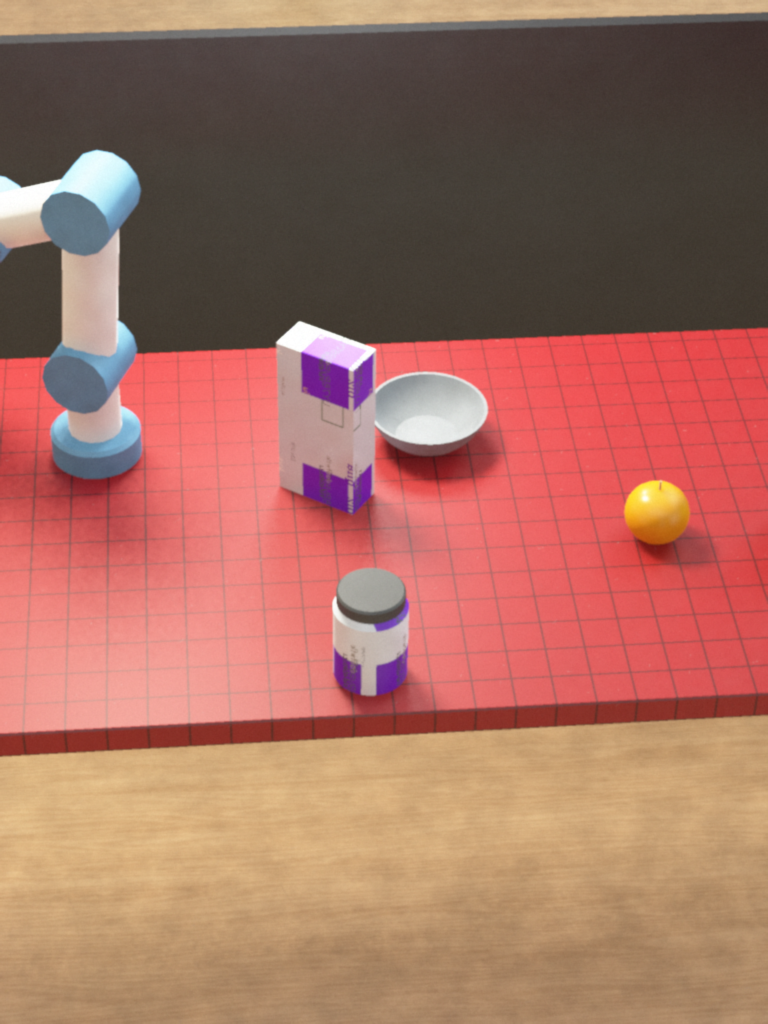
### Tell me: the bowl at 428,412 or the jar at 370,631, which is nearer the camera?
the jar

### Could you check if the box at 326,417 is closer to the camera than 100 centimetres?
no

### Next: the surface at 162,505 or the surface at 56,322, which is closer to the camera?
the surface at 162,505

### Who is nearer to the camera, the surface at 674,191 or the surface at 669,658?
the surface at 669,658

### Camera-to-surface at 468,400 range? No need to be exact.
about 238 centimetres

### The surface at 346,403 is how far from the camera? No need to be exact.
about 219 centimetres

### What is the distance between the camera and the surface at 64,467? No need to be exact.
about 231 centimetres

